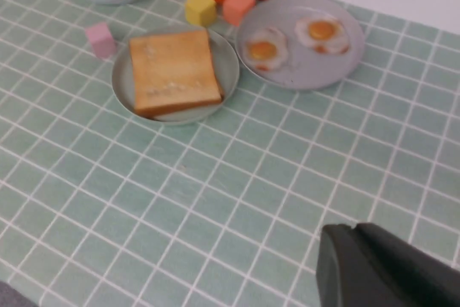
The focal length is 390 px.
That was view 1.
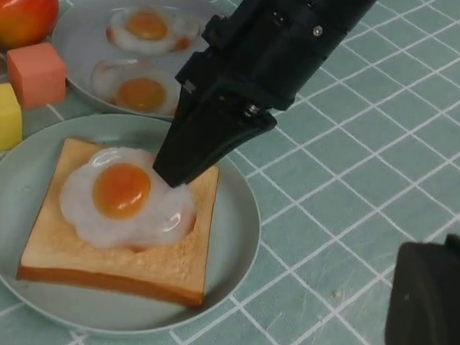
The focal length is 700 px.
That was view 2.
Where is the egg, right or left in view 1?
right
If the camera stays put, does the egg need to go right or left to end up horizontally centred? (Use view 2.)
right
